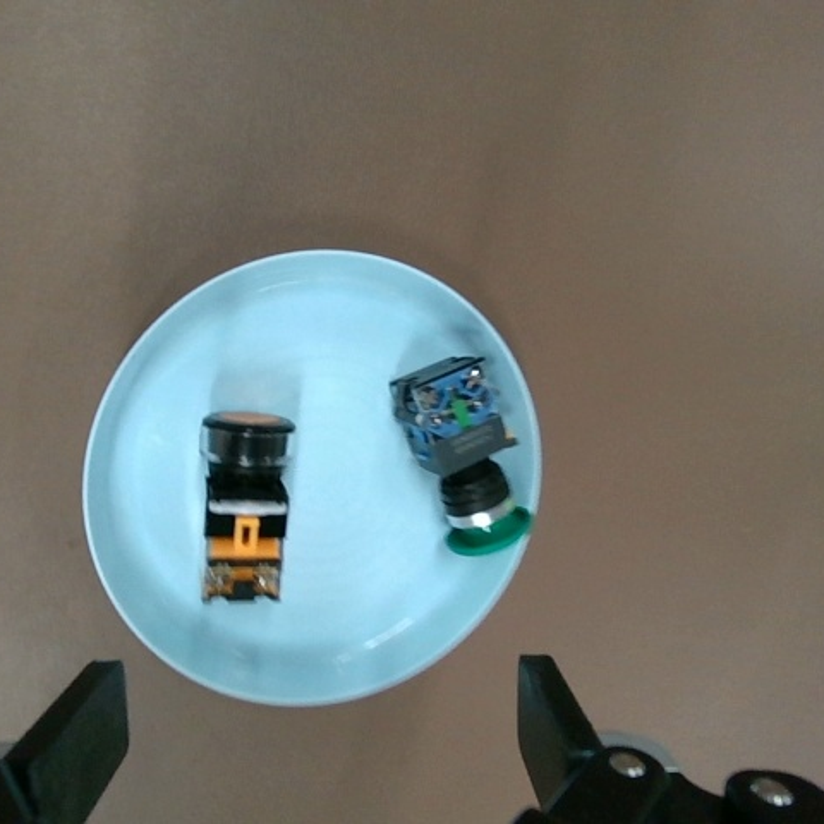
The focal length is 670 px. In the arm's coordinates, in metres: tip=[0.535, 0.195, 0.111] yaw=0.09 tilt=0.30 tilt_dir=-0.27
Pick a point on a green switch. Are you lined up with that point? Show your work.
Green switch: pixel (466, 455)
Where the gripper would land: (274, 546)
Error right in the picture ≈ 0.078 m
Error up in the picture ≈ 0.027 m
Picture right, in the arm's axes = (cos(yaw), sin(yaw)) = (cos(0.09), sin(0.09)) = (0.996, 0.090)
Picture up, in the arm's axes = (-sin(yaw), cos(yaw)) = (-0.090, 0.996)
Move = error right × picture right + error up × picture up = 0.078 × (0.996, 0.090) + 0.027 × (-0.090, 0.996) = (0.075, 0.034) m
Target = tip + move = (0.535, 0.195) + (0.075, 0.034) = (0.610, 0.229) m
Distance to move = √(0.075² + 0.034²) = 0.082 m
Lined up (within 0.02 m)? 0.082 ≥ 0.02, so no
